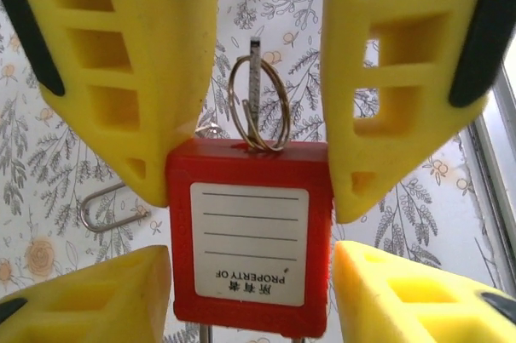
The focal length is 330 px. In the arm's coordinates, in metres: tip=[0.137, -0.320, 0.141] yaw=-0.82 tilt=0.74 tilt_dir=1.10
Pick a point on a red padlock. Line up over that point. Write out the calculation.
Red padlock: pixel (247, 224)
Spot straight below the gripper: (252, 260)
Offset right in the image ≈ 0.005 m
Offset up in the image ≈ 0.010 m
Image right, in the arm's axes = (cos(yaw), sin(yaw)) = (cos(-0.82), sin(-0.82)) = (0.682, -0.731)
Image up, in the arm's axes = (-sin(yaw), cos(yaw)) = (0.731, 0.682)
Move = offset right * image right + offset up * image up = 0.005 * (0.682, -0.731) + 0.010 * (0.731, 0.682) = (0.011, 0.003) m
Goal = tip + move = (0.137, -0.320) + (0.011, 0.003) = (0.148, -0.317) m
Length of the move = sqrt(0.011^2 + 0.003^2) = 0.011 m
Lined up before moving (within 0.02 m)? 0.011 < 0.02, so yes
